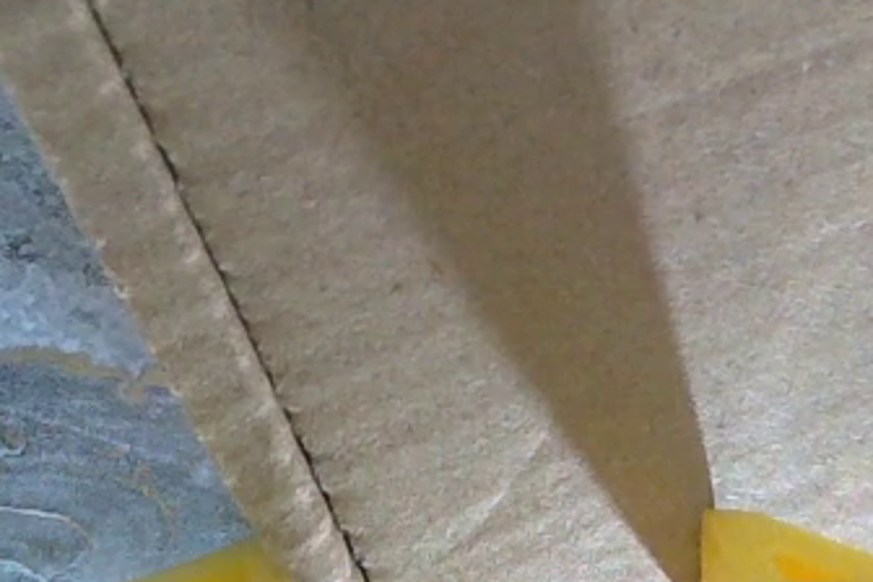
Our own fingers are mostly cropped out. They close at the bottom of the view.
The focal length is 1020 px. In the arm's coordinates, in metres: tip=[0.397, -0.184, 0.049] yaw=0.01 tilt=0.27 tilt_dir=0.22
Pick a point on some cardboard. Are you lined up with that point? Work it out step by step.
Cardboard: at (746, 76)
Where the gripper would land: (505, 580)
Gap right in the picture ≈ 0.016 m
Gap up in the picture ≈ 0.048 m
Picture right, in the arm's axes = (cos(yaw), sin(yaw)) = (cos(0.01), sin(0.01)) = (1.000, 0.010)
Picture up, in the arm's axes = (-sin(yaw), cos(yaw)) = (-0.010, 1.000)
Move = gap right * picture right + gap up * picture up = 0.016 * (1.000, 0.010) + 0.048 * (-0.010, 1.000) = (0.016, 0.048) m
New position = tip + move = (0.397, -0.184) + (0.016, 0.048) = (0.413, -0.136) m
Distance to move = sqrt(0.016^2 + 0.048^2) = 0.051 m
Lined up (within 0.02 m)? 0.051 >= 0.02, so no
